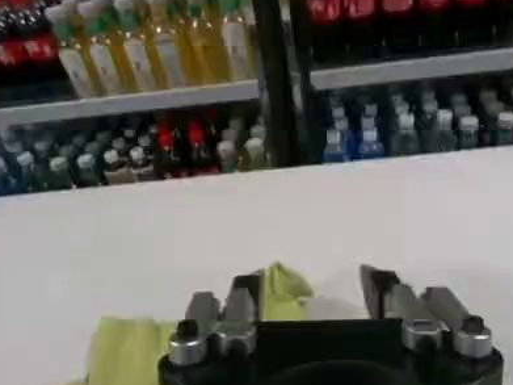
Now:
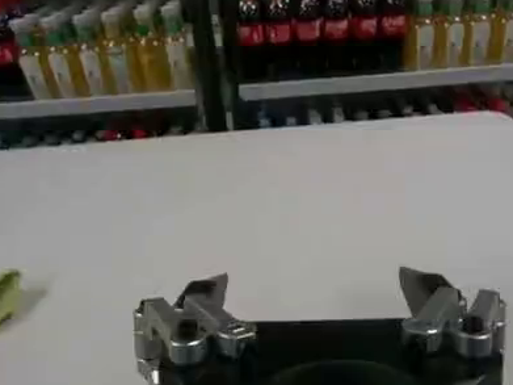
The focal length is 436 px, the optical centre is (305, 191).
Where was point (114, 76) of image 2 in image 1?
[164, 68]
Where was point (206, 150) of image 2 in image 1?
[285, 199]
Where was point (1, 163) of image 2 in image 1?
[15, 217]
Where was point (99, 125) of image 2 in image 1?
[152, 120]
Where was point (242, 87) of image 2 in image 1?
[313, 74]
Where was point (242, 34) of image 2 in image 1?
[313, 9]
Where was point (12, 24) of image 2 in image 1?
[49, 12]
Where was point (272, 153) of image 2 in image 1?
[384, 207]
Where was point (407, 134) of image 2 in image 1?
out of view
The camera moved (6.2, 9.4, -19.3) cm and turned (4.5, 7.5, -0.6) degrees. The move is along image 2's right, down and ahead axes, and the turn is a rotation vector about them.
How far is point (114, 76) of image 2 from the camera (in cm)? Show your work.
Match in image 1: (164, 68)
Lens distortion: small
Without the rotation = (164, 68) rotated by (-4.5, -7.5, 0.6) degrees = (102, 97)
Parallax in y = 97 - 76 = 21 px
Pixels from centre = 97 - 191 = -94 px
Depth = (focal length × move down - pixels from centre × move ahead) / parallax = (436 × 9.4 - (-94) × (-19.3)) / 21 = (4098.4 - 1814.2) / 21 = 2284.2 / 21 = 108.8 cm
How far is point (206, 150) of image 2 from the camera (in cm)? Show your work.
Match in image 1: (285, 199)
Lens distortion: small
Without the rotation = (285, 199) rotated by (-4.5, -7.5, 0.6) degrees = (227, 233)
Parallax in y = 233 - 150 = 83 px
Pixels from centre = 233 - 191 = 42 px
Depth = (focal length × move down - pixels from centre × move ahead) / parallax = (436 × 9.4 - 42 × (-19.3)) / 83 = (4098.4 - (-810.6)) / 83 = 4909 / 83 = 59.1 cm
